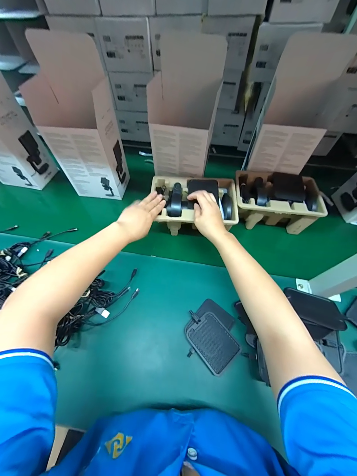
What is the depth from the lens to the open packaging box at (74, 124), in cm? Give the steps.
Edges: (52, 30), (88, 197)
Actual span across the line of sight ≈ 46.7 cm
Span in pixels = √((88 - 52)² + (197 - 30)²) = 171 px
Focal length ≈ 180 px
Distance from the camera = focal length · actual span / span in pixels = 180 · 46.7 / 171 = 49.2 cm
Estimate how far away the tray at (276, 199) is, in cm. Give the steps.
Edges: (236, 202), (326, 206)
Actual span across the line of sight ≈ 26.6 cm
Span in pixels = √((326 - 236)² + (206 - 202)²) = 90 px
Distance from the camera = focal length · actual span / span in pixels = 180 · 26.6 / 90 = 53.2 cm
